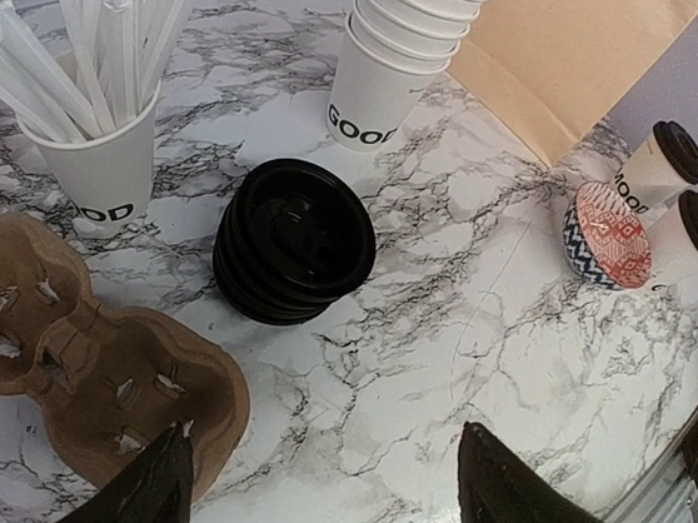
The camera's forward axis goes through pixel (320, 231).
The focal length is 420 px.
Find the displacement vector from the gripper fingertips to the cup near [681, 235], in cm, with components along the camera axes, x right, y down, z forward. (36.3, -4.8, 22.6)
